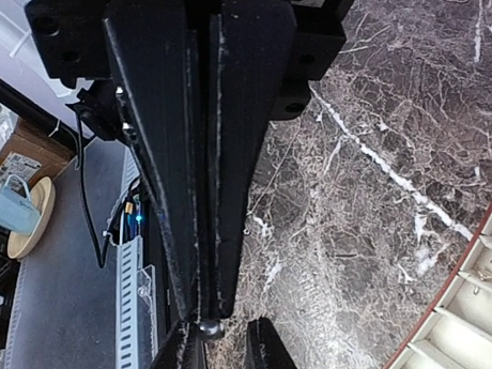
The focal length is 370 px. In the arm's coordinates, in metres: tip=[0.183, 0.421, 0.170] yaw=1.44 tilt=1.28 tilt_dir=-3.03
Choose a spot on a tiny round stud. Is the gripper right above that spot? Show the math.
Tiny round stud: pixel (210, 329)
Spot straight below the gripper: (222, 333)
Gap right in the image ≈ 0.005 m (measured parallel to the ground, though from here the point appears left of the landing spot)
Gap up in the image ≈ -0.002 m
Image right, in the arm's axes = (cos(yaw), sin(yaw)) = (cos(1.44), sin(1.44)) = (0.130, 0.991)
Image up, in the arm's axes = (-sin(yaw), cos(yaw)) = (-0.991, 0.130)
Move = gap right * image right + gap up * image up = 0.005 * (0.130, 0.991) + (-0.002) * (-0.991, 0.130) = (0.003, 0.005) m
Goal = tip + move = (0.183, 0.421) + (0.003, 0.005) = (0.186, 0.426) m
Distance to move = sqrt(0.003^2 + 0.005^2) = 0.006 m
Lined up (within 0.02 m)? 0.006 < 0.02, so yes
